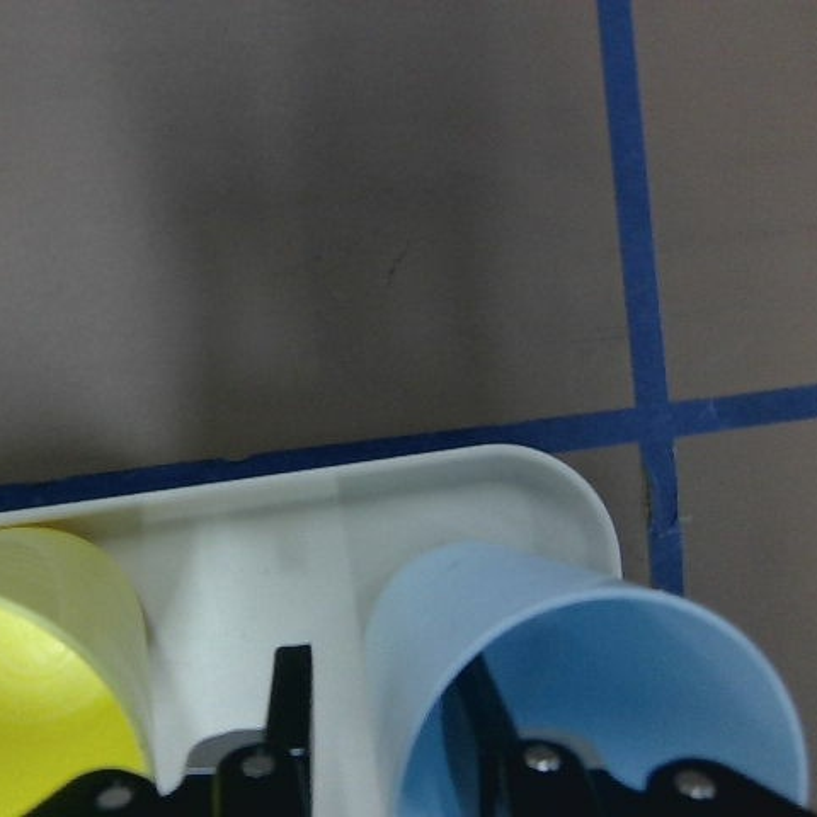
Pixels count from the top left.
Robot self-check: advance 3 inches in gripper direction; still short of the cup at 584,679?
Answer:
no
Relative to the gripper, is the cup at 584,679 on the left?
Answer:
no
